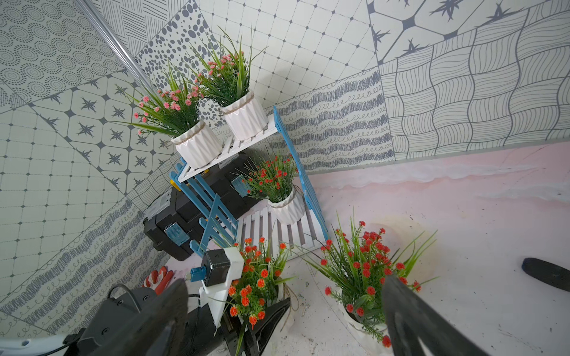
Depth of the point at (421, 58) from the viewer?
The camera is 44.8 cm from the point at (421, 58).

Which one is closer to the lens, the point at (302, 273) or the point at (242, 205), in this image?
It looks like the point at (302, 273) is nearer.

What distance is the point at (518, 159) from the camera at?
It's about 43.4 cm away.

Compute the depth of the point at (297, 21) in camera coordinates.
I'd estimate 49.5 cm.

